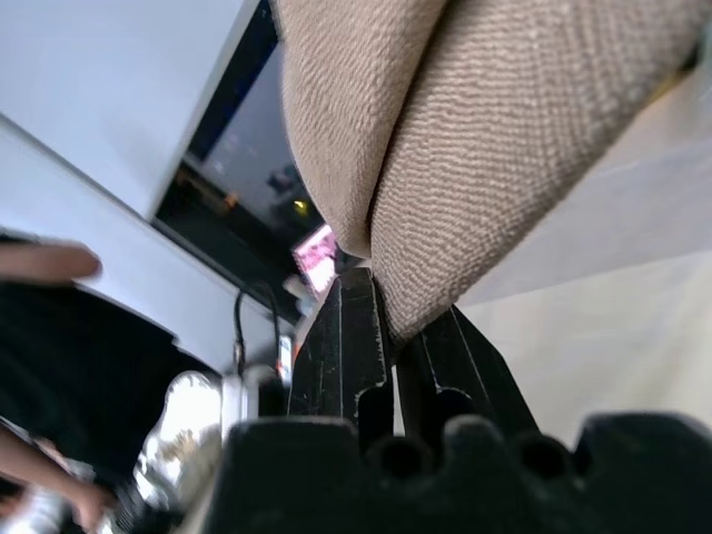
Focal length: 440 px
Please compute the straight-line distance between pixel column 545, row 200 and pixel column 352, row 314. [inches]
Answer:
Approximately 1.4 inches
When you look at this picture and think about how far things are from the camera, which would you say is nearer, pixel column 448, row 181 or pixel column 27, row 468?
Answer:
Pixel column 448, row 181
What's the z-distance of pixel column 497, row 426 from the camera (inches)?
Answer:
Approximately 2.6 inches
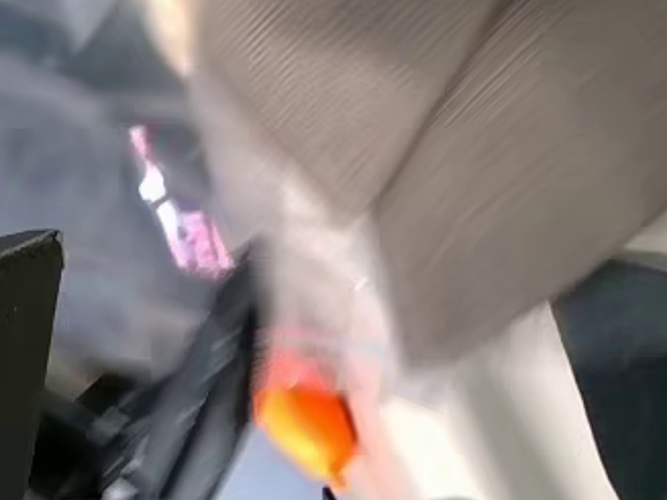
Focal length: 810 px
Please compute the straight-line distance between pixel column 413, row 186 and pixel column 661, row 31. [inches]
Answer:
Approximately 1.2 inches
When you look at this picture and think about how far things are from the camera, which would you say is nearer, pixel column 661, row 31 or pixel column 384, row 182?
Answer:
Pixel column 661, row 31
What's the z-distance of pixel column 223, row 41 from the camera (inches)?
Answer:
Approximately 3.8 inches
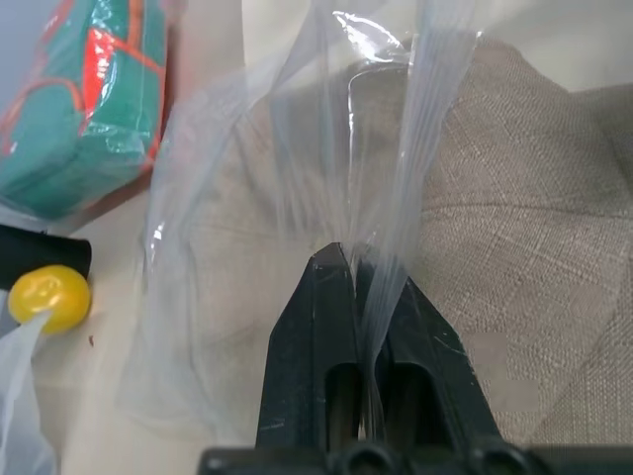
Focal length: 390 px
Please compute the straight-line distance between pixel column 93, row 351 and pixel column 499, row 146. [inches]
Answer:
Approximately 14.2 inches
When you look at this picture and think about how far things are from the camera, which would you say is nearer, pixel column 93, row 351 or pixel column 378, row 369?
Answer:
Pixel column 378, row 369
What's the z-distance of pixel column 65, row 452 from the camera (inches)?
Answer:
Approximately 12.3 inches
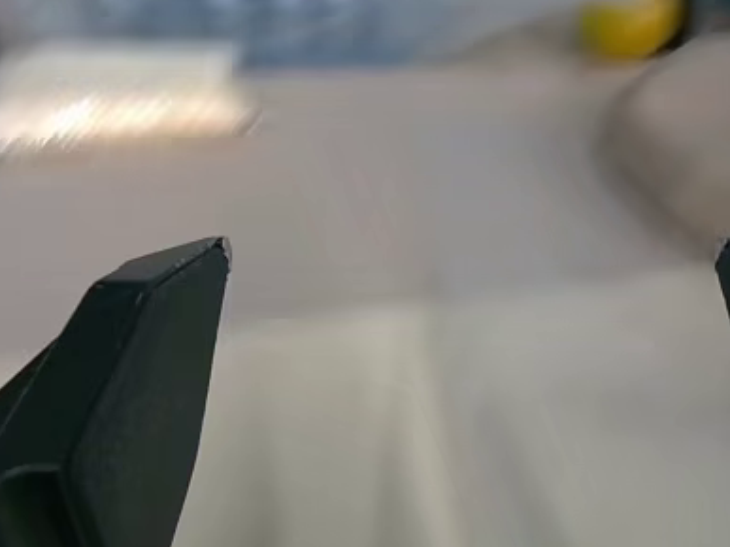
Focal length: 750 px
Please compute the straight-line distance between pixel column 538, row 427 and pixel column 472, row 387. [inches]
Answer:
Approximately 1.0 inches
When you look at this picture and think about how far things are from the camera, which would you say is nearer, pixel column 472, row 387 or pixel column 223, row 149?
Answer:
Pixel column 472, row 387
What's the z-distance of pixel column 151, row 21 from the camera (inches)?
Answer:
Approximately 16.6 inches
